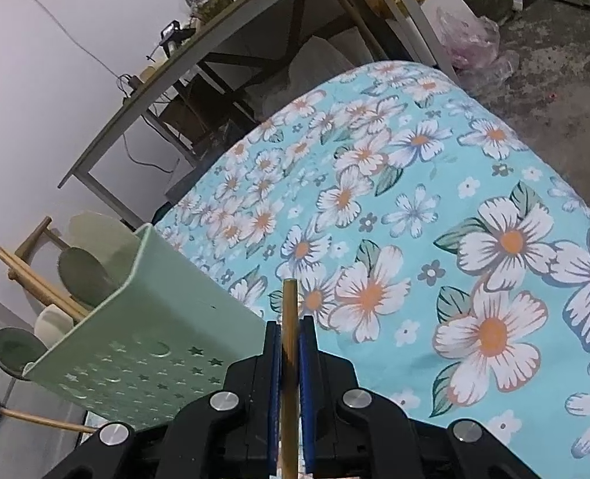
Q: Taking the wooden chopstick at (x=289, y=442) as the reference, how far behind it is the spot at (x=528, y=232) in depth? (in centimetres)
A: 8.2
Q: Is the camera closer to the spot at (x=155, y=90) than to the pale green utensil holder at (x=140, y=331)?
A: No
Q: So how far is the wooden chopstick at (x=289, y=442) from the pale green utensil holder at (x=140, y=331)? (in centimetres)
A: 11.5
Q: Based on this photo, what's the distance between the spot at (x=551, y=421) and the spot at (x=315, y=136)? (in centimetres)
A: 42.5
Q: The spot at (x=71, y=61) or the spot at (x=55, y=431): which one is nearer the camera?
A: spot at (x=55, y=431)
